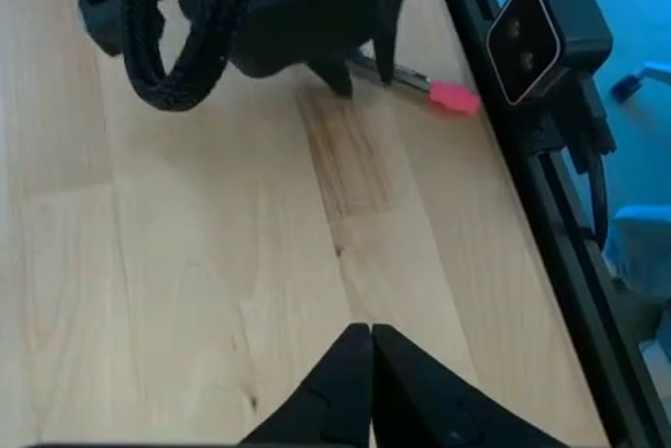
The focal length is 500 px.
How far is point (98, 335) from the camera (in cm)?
21.1
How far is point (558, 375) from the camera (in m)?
0.220
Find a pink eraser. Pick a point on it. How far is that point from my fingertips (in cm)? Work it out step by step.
Where the fingertips would meet: pixel (370, 351), depth ≈ 11.0 cm
Pink eraser: pixel (451, 95), depth ≈ 25.6 cm
Ahead = object depth − fingertip depth = 25.6 − 11.0 = 14.6 cm
Right of the fingertips ≈ 5.5 cm
Down from the fingertips ≈ -10.6 cm
Total distance = √(ahead² + right² + down²) = √(14.6² + 5.5² + (-10.6)²) = 18.9 cm
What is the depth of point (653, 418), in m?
0.214
